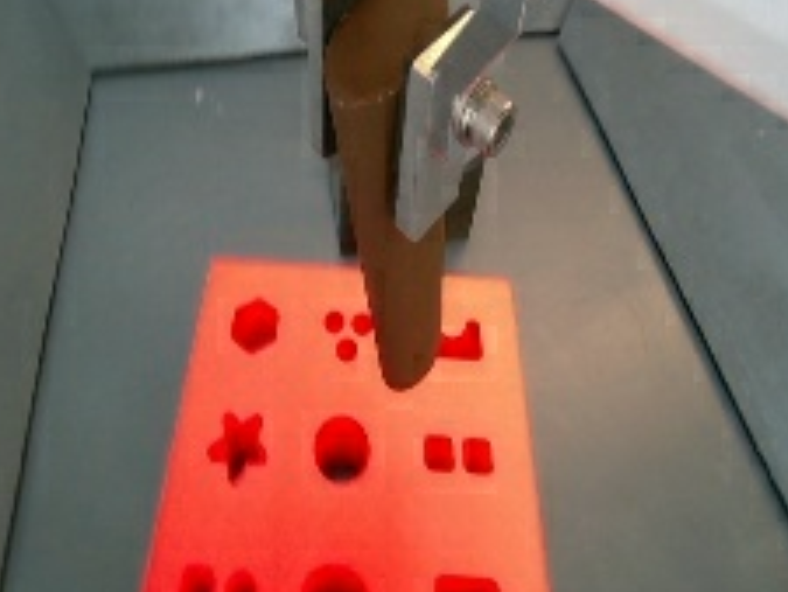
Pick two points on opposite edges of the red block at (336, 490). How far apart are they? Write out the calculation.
True span: about 22.7 cm
Endpoints: (166, 490), (534, 490)
Span in pixels = 534 - 166 = 368 px
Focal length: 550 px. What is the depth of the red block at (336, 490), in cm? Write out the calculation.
Depth = focal length * true span / span in pixels = 550 * 22.7 / 368 = 33.9 cm
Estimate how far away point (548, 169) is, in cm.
55.0
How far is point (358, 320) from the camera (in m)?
0.40
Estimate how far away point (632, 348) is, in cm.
45.0
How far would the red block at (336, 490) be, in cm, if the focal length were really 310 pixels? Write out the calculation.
Depth = focal length * true span / span in pixels = 310 * 22.7 / 368 = 19.1 cm
